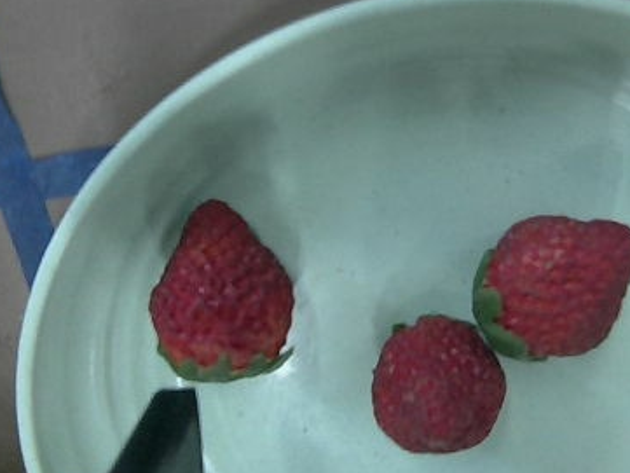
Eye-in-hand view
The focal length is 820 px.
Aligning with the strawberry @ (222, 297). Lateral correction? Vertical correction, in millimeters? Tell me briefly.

Move 46 mm to the left and 18 mm up.

